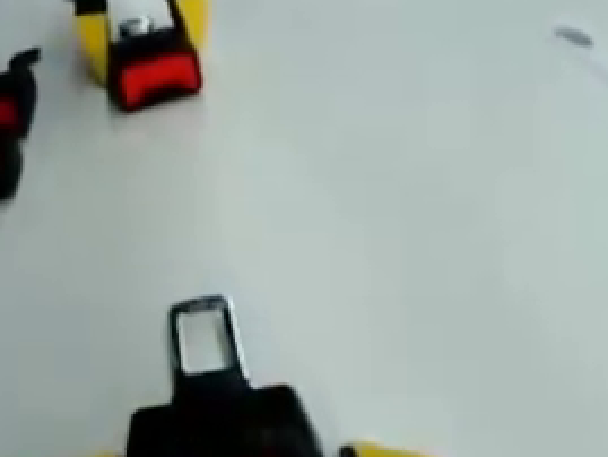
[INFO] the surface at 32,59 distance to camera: 12.4 in.
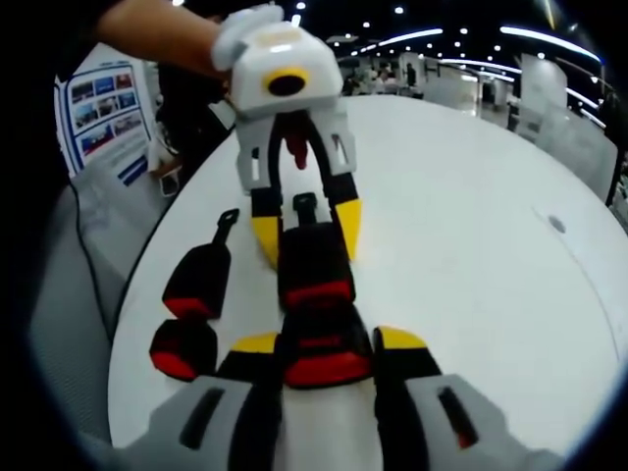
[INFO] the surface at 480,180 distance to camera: 9.9 in.
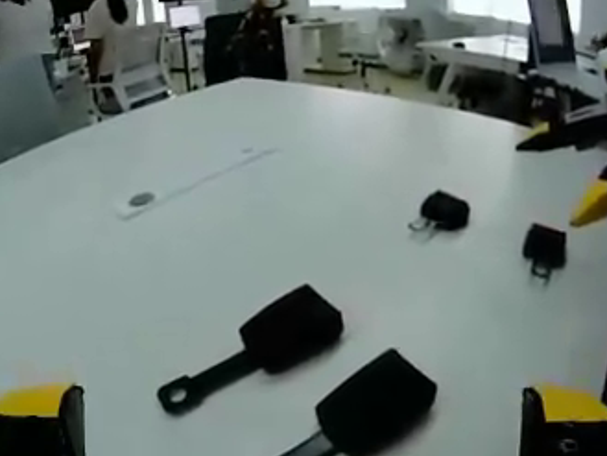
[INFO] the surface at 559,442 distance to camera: 2.7 in.
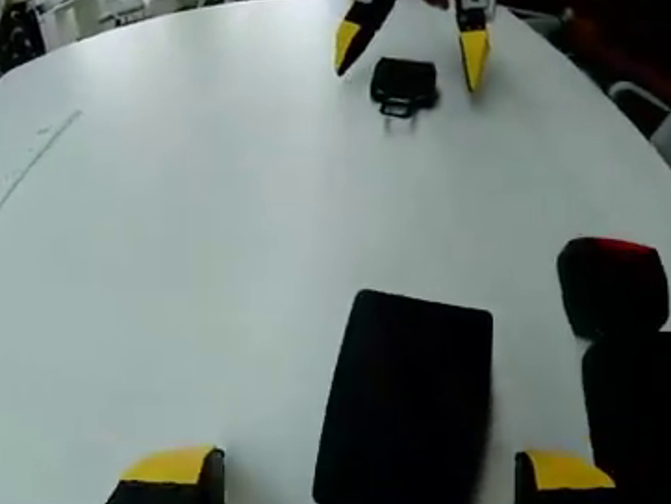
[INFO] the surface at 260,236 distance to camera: 8.0 in.
